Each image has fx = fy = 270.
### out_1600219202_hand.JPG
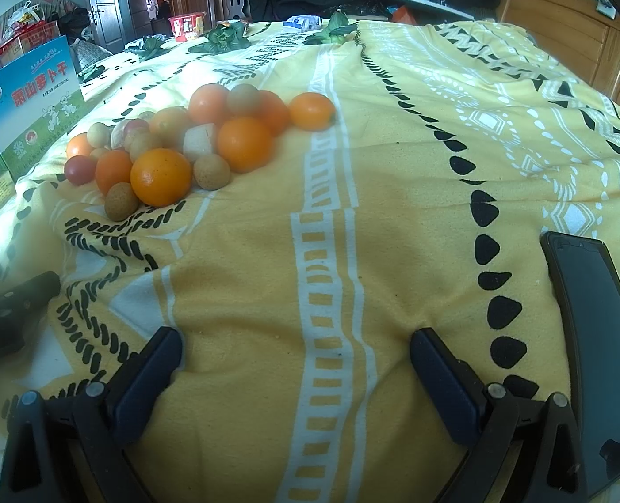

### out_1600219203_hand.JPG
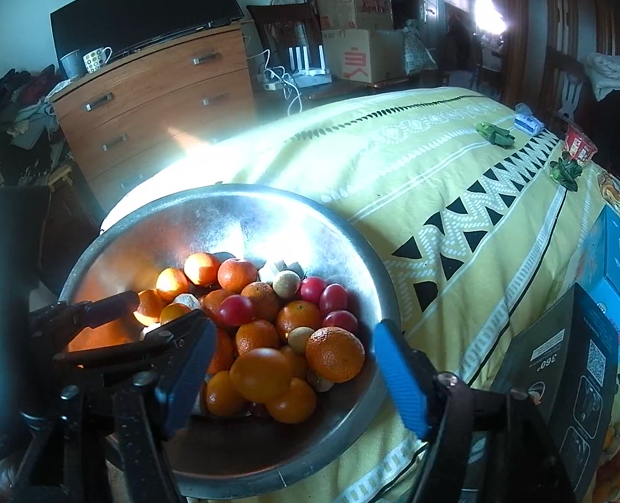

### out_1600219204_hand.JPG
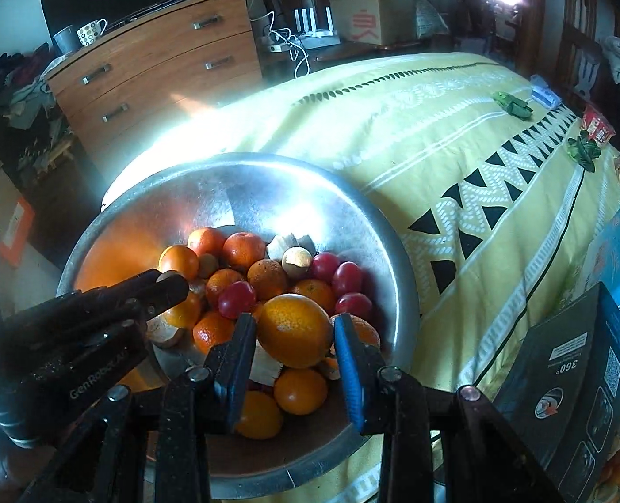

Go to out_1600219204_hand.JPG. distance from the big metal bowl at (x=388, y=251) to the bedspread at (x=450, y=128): 33.8 cm.
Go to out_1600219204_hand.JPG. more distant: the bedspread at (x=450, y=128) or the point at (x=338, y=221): The bedspread at (x=450, y=128).
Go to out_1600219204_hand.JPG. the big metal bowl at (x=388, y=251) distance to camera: 19.9 cm.
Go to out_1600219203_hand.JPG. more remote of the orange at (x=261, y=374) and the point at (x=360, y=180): The point at (x=360, y=180).
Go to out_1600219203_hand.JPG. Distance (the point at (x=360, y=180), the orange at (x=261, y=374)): 32.3 cm.
